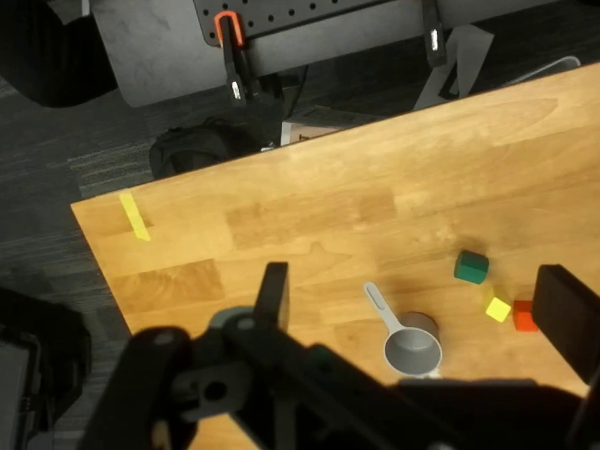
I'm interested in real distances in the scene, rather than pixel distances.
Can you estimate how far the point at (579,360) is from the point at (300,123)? Around 1094 millimeters.
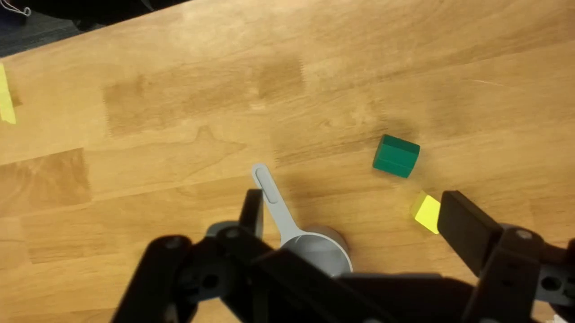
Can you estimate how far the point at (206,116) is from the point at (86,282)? Around 301 millimeters.
